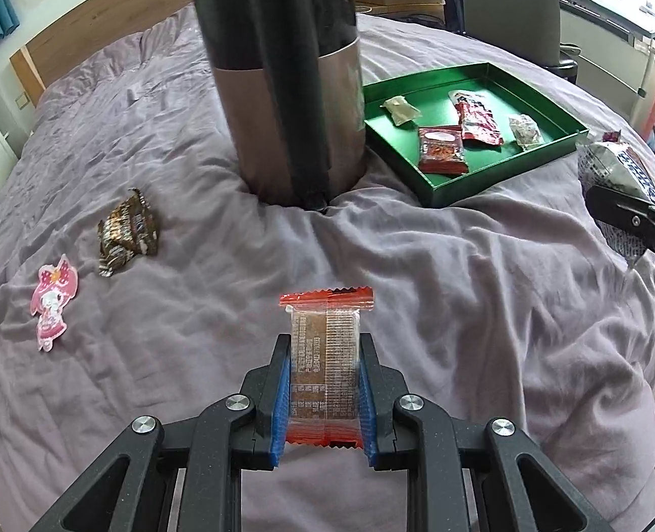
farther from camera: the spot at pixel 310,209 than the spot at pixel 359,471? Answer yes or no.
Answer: yes
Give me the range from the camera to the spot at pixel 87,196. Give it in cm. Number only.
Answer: 35.2
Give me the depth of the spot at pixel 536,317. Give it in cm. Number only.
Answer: 19.4
